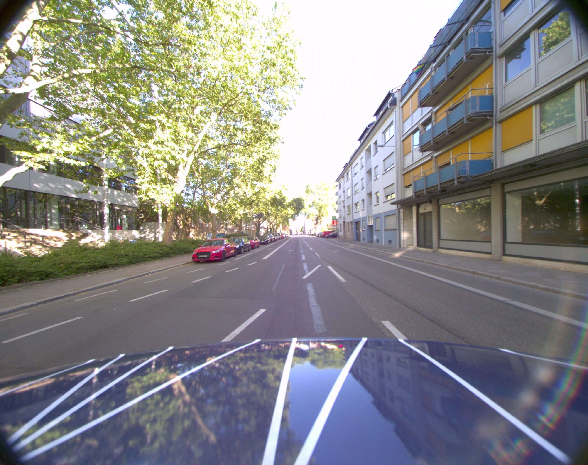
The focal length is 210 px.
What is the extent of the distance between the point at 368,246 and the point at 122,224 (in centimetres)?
2991

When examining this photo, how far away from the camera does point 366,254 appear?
15.5m

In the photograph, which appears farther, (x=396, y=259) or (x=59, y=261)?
(x=396, y=259)

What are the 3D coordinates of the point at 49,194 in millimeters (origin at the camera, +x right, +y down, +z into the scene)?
(-21350, -3511, 17908)

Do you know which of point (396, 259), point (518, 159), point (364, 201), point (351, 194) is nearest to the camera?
point (518, 159)

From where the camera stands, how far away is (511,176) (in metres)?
7.99

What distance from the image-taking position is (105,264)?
937 centimetres

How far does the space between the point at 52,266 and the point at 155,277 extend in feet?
11.4

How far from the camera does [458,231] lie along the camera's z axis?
41.8ft

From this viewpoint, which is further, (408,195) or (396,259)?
(408,195)

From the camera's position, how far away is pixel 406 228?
16842mm

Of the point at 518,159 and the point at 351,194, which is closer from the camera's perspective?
the point at 518,159

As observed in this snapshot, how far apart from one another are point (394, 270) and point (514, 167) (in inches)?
216

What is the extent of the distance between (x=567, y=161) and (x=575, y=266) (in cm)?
329

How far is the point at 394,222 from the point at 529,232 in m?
8.19

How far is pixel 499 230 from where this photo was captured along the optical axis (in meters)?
8.91

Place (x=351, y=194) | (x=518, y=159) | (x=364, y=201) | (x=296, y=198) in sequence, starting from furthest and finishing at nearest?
(x=296, y=198), (x=351, y=194), (x=364, y=201), (x=518, y=159)

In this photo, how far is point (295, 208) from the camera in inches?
2031

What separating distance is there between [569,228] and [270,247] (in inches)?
924

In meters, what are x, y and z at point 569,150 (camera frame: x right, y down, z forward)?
(7.75, -2.36, 5.82)

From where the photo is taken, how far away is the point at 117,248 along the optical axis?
37.3 ft

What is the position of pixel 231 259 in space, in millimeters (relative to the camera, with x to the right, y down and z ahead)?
(-4476, 1718, 14554)

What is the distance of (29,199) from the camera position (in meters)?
16.7
